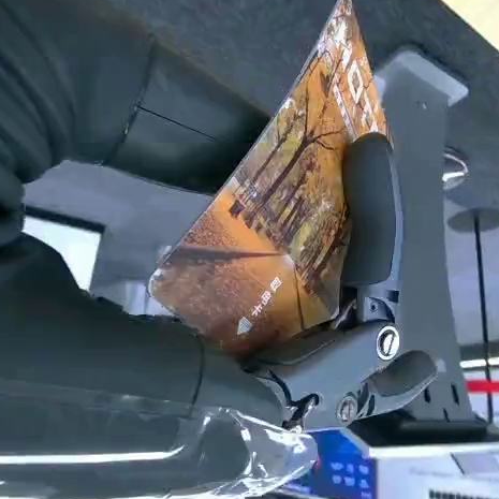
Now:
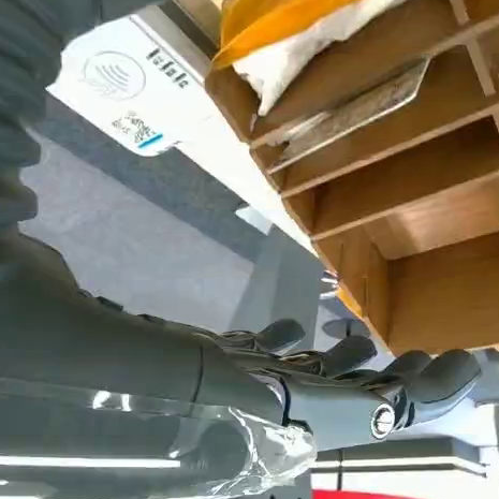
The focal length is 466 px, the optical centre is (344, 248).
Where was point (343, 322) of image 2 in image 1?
[471, 213]
